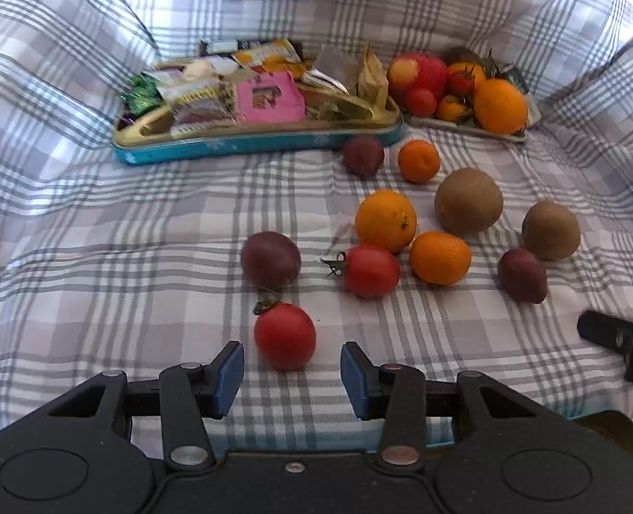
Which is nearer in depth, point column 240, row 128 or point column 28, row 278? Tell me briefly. Looks like point column 28, row 278.
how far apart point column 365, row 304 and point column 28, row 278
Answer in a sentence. The distance is about 26.5 cm.
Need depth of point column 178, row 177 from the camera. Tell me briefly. Maybe 31.0 cm.
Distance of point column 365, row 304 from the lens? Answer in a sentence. The camera is 23.3 cm from point column 365, row 304.
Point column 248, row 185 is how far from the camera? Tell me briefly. Looks like 30.1 cm.
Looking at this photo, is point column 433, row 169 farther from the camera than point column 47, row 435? Yes
